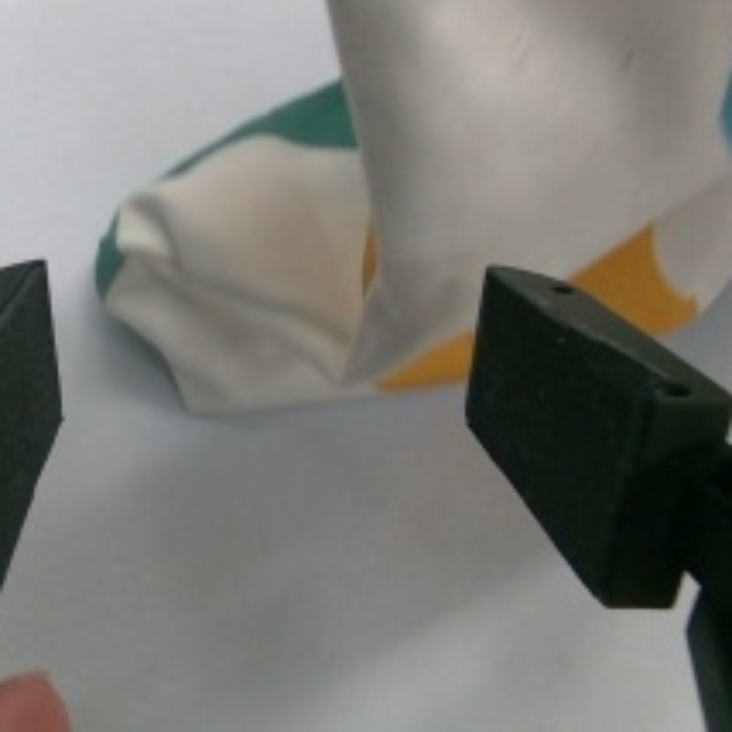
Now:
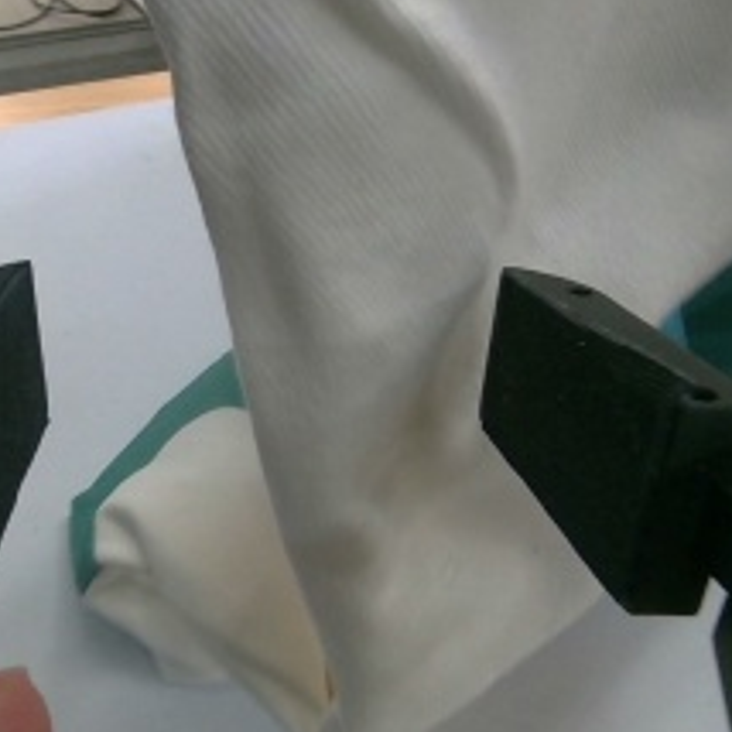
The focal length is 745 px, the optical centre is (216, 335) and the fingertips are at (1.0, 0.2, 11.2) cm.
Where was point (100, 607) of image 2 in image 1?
[123, 312]
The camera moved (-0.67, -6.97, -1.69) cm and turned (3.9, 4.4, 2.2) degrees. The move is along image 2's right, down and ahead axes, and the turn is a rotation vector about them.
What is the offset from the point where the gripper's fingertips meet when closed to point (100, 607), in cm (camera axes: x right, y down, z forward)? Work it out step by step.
Match in image 1: (123, 312)
Lens distortion: small
Without the rotation = (123, 312) rotated by (-3.9, -4.4, -2.2) degrees = (64, 368)
Shift in y = 368 − 607 = -239 px
Pixels from centre = 368 − 335 = 33 px
Depth = (focal length × move down − pixels from centre × move ahead) ÷ shift = (745 × (-6.97) − 33 × (-1.69)) ÷ (-239) = (-5192.65 − (-55.77)) ÷ (-239) = -5136.88 ÷ (-239) = 21.5 cm
Right of the camera = (x − centre x) × depth ÷ focal length = (100 − 216) × 21.5 ÷ 745 = -3.3 cm
Down from the camera = (y − centre y) × depth ÷ focal length = (607 − 335) × 21.5 ÷ 745 = 7.8 cm
From the fingertips = (right, down, depth) − fingertips = (-3.3, 7.8, 21.5) − (1.0, 0.2, 11.2) = (-4.3, 7.6, 10.3) cm
Between the fingers? no
